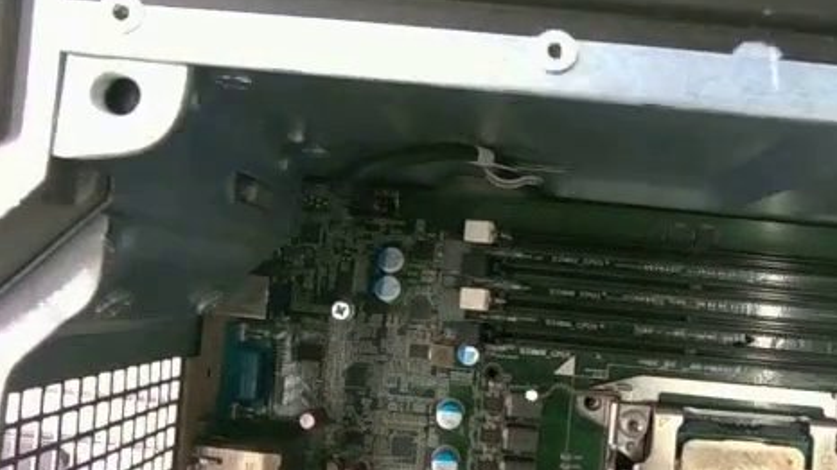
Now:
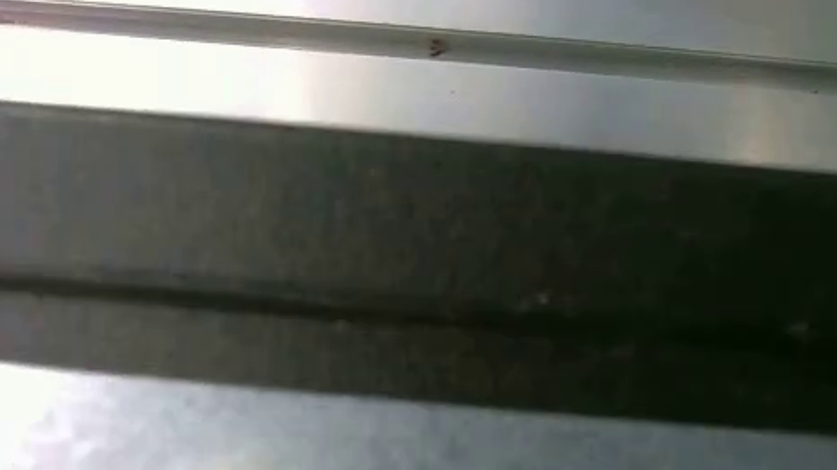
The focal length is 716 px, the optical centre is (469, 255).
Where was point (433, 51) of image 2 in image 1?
out of view
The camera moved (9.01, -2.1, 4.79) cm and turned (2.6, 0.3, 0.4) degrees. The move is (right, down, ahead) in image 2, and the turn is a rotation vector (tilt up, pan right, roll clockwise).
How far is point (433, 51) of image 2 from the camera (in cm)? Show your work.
In image 1: out of view, so can't triangulate
Depth ≈ 21.8 cm
